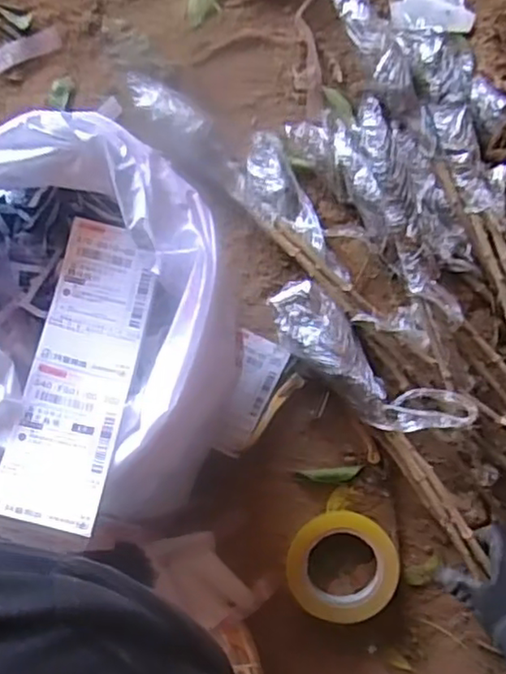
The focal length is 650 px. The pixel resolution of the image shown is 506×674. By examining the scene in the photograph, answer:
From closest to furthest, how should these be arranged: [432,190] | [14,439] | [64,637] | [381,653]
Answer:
[64,637], [14,439], [381,653], [432,190]

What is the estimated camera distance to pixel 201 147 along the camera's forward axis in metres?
0.706

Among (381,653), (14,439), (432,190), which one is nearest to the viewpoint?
(14,439)

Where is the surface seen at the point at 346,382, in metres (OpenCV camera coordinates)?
(0.091, 0.050, 0.648)

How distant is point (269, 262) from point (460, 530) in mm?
342

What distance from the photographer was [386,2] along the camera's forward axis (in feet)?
2.514

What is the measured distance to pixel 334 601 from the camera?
62.7 cm

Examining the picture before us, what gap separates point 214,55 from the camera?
756 mm

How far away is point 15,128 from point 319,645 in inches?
22.37

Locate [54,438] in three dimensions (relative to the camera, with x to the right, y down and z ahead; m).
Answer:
(-0.152, 0.080, 0.482)

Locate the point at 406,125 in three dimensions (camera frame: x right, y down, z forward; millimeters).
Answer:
(150, -197, 710)

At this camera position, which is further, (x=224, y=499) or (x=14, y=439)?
(x=224, y=499)

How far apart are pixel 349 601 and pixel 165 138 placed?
0.509 m

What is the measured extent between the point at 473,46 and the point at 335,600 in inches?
23.04

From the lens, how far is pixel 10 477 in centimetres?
45.7

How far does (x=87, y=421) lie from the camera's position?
495mm

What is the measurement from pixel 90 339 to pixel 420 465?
0.342 metres

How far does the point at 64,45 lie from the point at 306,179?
11.46 inches

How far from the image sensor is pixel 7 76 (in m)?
0.751

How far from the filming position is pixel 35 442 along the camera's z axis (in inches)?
18.80

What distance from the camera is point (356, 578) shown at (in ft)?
2.190

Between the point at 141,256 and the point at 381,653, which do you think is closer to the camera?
the point at 141,256

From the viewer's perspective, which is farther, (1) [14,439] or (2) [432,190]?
(2) [432,190]
